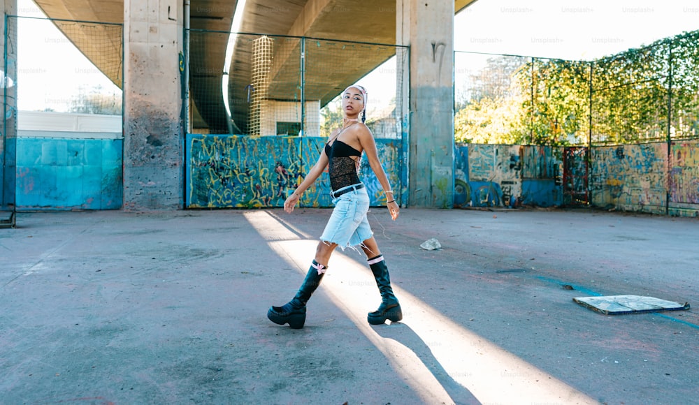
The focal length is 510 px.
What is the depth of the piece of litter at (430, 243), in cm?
679.3
